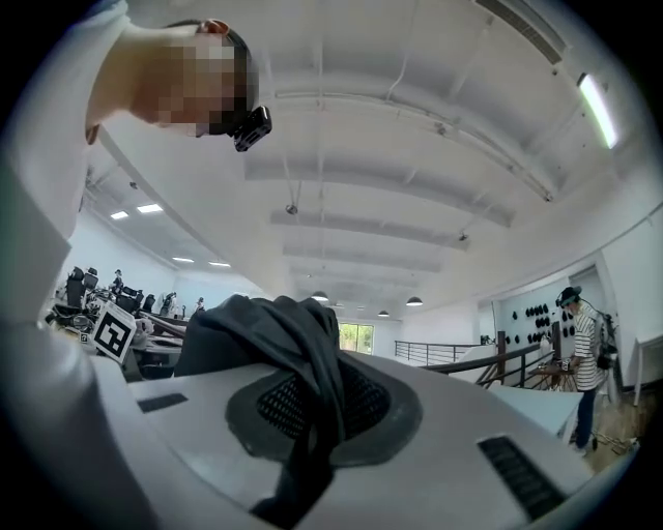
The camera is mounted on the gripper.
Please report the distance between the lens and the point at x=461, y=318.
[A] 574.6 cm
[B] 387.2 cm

B

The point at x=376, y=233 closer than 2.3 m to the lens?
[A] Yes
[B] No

B

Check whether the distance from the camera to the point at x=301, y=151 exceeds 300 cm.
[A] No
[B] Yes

A

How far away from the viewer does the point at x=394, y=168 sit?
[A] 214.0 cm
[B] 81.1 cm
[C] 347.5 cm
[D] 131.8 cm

A

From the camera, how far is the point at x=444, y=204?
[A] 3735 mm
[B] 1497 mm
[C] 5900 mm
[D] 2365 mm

D

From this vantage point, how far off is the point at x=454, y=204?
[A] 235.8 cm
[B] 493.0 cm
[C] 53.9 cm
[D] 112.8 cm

A

